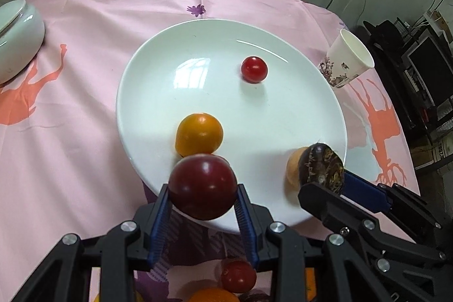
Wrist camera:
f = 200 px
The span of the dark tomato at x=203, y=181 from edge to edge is 3.7 centimetres.
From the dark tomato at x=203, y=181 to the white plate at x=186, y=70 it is 16.0 centimetres.
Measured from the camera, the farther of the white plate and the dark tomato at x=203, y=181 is the white plate.
